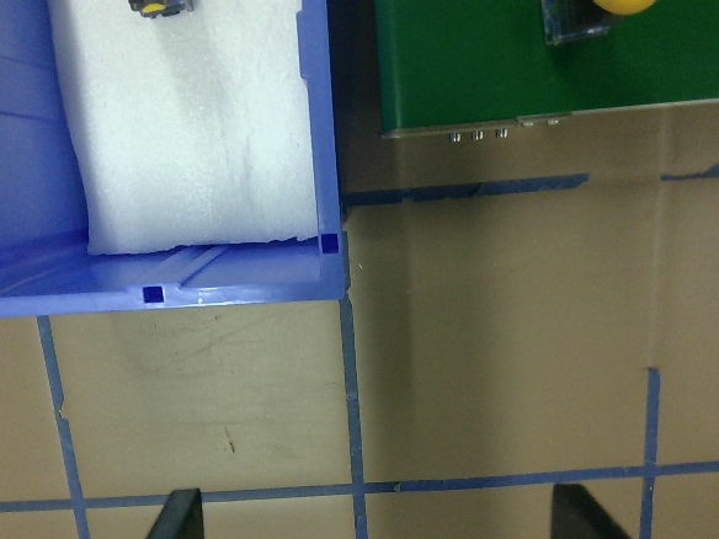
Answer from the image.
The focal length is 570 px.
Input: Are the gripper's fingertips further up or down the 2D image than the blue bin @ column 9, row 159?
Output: down
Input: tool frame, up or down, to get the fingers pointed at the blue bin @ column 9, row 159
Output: up
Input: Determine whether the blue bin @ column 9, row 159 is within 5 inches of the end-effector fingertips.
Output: no
